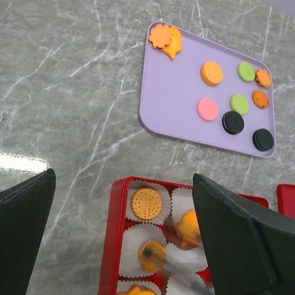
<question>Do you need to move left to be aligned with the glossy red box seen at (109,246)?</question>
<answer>Yes.</answer>
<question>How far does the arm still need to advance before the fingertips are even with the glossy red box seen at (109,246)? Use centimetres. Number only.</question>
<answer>2.0</answer>
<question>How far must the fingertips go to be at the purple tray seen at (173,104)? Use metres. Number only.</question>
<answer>0.308</answer>
